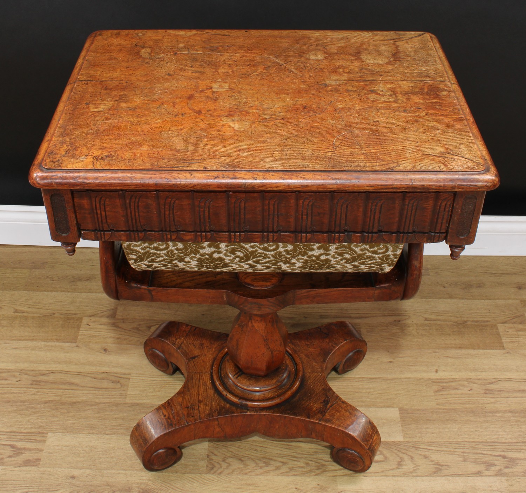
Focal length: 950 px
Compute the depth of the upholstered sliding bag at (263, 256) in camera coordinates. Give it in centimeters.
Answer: 135.8
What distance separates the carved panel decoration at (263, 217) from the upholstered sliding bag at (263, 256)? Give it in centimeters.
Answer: 14.3
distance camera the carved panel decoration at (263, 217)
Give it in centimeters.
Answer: 122.5
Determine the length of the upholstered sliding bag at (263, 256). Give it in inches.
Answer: 15.3
